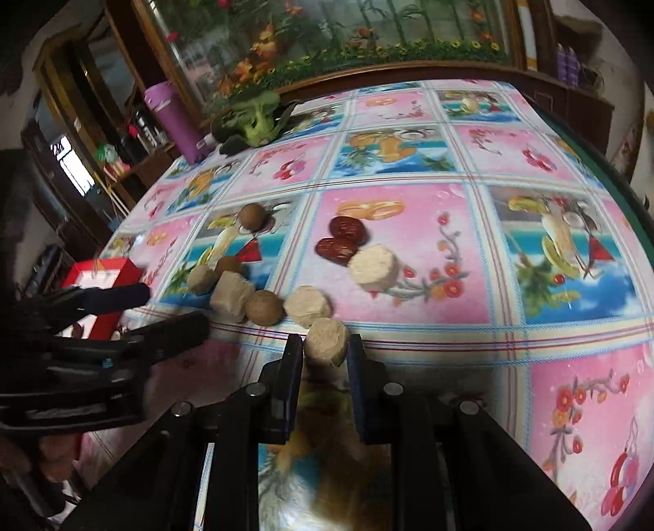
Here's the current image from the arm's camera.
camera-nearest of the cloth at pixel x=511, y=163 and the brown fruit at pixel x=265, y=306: The brown fruit.
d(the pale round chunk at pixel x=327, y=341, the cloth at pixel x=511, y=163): 233 millimeters.
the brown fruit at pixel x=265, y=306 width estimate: 23 millimeters.
